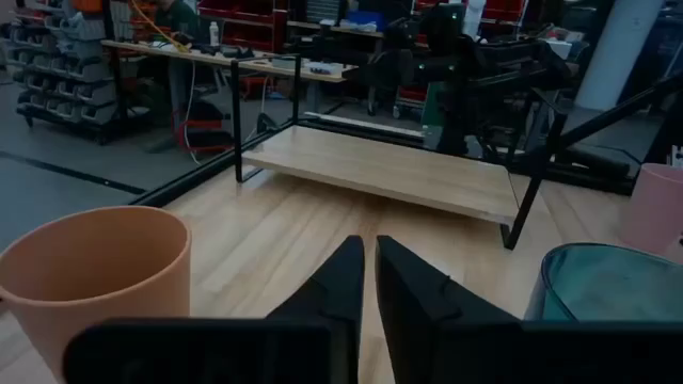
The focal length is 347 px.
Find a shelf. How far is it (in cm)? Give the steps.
Pixel: (395, 172)
Edges: (263, 143), (513, 197)
Size in pixels = sqrt((513 - 263)^2 + (197 - 143)^2) = 256 px
True size: about 39.7 cm
Distance = focal length * true size / size in pixels = 347 * 39.7 / 256 = 53.8 cm
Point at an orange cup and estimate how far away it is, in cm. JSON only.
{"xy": [101, 278], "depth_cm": 21.1}
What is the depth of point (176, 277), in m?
0.18
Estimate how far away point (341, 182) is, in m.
0.49
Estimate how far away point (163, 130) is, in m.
3.21
